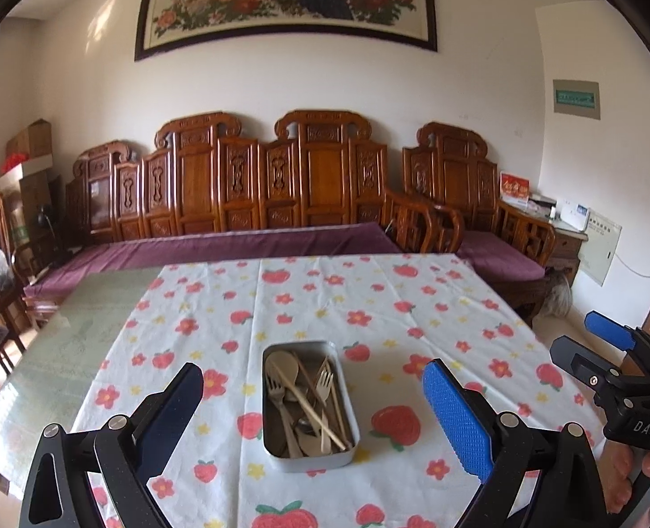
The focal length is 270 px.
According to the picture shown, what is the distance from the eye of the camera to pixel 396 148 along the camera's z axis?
1.46 meters

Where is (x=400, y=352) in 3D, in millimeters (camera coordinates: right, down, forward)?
(148, 169, 497)

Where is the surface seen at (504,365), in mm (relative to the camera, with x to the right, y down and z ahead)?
(373, 198, 449)

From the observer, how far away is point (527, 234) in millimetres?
1247

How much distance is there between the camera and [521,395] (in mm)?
373

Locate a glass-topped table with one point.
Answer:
(83, 336)

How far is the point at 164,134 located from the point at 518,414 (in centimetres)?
182.3

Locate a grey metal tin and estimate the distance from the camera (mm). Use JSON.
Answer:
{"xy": [337, 459], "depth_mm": 272}

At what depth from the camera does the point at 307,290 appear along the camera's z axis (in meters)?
0.69

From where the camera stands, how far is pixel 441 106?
1.37 m

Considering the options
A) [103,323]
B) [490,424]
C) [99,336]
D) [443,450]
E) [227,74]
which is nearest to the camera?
[490,424]

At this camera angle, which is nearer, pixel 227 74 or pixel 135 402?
pixel 135 402

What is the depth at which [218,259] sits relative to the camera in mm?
1089

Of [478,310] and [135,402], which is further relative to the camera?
[478,310]

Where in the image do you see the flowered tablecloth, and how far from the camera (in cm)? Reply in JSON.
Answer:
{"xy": [403, 304], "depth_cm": 63.9}

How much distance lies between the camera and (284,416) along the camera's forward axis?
35.9cm

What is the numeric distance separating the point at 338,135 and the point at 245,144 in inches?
19.44

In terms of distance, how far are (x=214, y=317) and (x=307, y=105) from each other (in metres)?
1.25

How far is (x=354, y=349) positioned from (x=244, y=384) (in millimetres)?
216

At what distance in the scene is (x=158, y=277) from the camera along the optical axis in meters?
0.73
